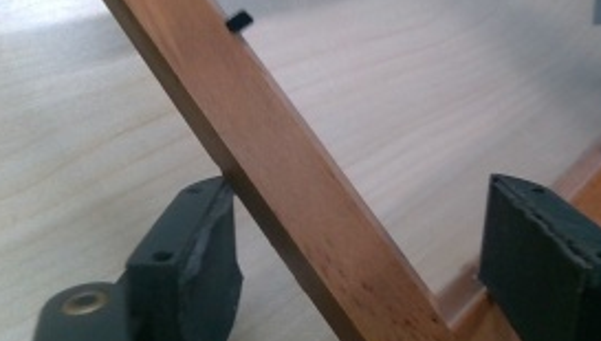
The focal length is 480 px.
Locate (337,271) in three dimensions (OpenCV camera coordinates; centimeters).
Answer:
(0.7, 1.8, 8.5)

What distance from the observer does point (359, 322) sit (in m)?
0.081

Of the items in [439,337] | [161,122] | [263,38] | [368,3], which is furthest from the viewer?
[368,3]

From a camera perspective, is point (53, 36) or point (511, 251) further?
point (53, 36)

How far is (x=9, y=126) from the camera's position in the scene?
0.150m

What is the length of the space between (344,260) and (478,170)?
0.458 feet

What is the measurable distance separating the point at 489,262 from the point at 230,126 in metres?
0.060

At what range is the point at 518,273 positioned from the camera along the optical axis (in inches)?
3.34

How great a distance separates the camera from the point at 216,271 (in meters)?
0.084

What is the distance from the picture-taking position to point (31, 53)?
170 millimetres

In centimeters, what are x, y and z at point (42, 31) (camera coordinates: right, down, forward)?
(-9.4, -5.1, 17.7)

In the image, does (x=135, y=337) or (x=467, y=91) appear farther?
(x=467, y=91)

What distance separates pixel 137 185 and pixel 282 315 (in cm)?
6.1

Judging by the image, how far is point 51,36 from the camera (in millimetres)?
178

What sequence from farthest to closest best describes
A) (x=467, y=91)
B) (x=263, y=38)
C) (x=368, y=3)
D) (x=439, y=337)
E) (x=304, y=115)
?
(x=368, y=3), (x=467, y=91), (x=263, y=38), (x=304, y=115), (x=439, y=337)

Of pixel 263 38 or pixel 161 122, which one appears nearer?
pixel 161 122

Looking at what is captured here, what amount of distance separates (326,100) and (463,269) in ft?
0.287

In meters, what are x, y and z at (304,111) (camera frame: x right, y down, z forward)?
(0.002, -0.024, 0.195)

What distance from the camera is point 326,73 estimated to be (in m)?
0.213

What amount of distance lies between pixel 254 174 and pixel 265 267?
67 millimetres

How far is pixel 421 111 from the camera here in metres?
0.219

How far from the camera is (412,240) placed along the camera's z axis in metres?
0.171

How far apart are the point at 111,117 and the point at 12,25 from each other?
53 mm
